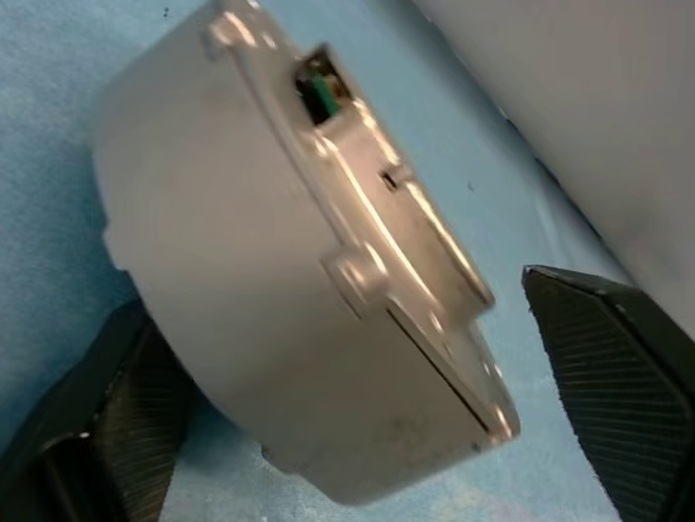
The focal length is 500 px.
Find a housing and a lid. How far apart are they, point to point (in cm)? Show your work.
Housing: pixel (225, 269), depth ≈ 6.9 cm
Lid: pixel (417, 217), depth ≈ 7.9 cm
Difference across the image ≈ 2.9 cm
Depth difference = 7.9 − 6.9 = 1.0 cm
Distance = √(difference across the image² + depth difference²) = √(2.9² + 1.0²) = 3.1 cm
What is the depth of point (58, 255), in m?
0.09
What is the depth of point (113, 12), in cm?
12.7
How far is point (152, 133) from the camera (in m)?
0.07
